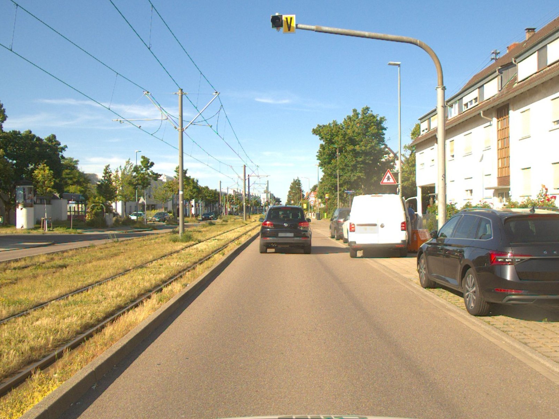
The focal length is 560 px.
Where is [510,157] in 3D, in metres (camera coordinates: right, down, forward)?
(12.20, -2.63, 29.46)

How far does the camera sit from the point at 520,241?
275 inches

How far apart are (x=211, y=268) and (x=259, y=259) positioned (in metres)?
3.73

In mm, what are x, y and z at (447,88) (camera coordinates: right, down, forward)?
(3932, -2700, 13099)

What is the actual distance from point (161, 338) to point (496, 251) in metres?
4.49

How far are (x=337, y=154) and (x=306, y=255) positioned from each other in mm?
50283

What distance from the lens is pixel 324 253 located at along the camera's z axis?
19871 mm

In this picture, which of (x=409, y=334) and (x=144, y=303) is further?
(x=144, y=303)

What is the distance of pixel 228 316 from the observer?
8101 mm

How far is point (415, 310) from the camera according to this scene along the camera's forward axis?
832 centimetres

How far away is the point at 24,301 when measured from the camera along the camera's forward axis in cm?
951

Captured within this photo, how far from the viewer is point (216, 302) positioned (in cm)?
926

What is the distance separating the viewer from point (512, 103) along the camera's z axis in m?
29.3

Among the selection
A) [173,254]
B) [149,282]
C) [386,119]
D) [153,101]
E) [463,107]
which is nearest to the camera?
[149,282]

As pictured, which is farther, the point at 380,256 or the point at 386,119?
the point at 386,119

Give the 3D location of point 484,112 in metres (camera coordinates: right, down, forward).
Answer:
(12.30, -5.52, 33.55)

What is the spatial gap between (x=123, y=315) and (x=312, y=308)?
2783mm

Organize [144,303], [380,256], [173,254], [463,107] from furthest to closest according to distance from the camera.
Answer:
[463,107], [173,254], [380,256], [144,303]

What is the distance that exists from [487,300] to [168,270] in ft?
28.4

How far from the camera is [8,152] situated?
169 feet

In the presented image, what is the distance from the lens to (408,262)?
15809mm

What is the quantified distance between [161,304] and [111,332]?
215cm

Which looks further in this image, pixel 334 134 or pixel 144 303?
pixel 334 134
